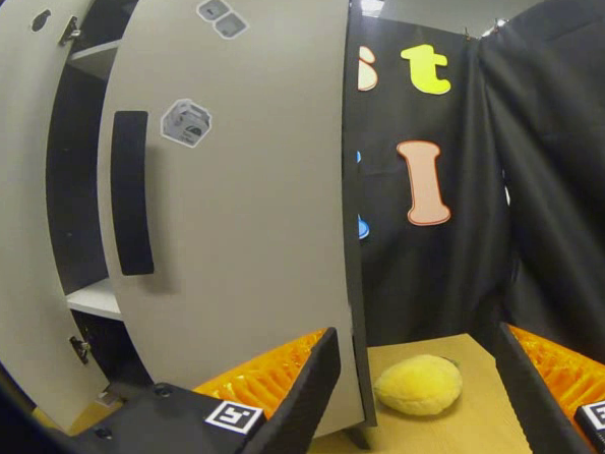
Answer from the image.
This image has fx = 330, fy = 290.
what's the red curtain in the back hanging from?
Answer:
The curtain in the back is black, not red.
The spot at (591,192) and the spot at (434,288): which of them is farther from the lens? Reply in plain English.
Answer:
Farther: the spot at (434,288)
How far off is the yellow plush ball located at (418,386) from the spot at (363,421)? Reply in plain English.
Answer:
Looks like 21.5 cm.
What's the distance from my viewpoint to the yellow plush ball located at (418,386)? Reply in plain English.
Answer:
The depth is 61.7 cm.
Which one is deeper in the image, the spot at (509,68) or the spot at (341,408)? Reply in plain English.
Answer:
The spot at (509,68) is the more distant one.
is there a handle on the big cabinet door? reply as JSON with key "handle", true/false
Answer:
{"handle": true}
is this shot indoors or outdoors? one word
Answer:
Indoors
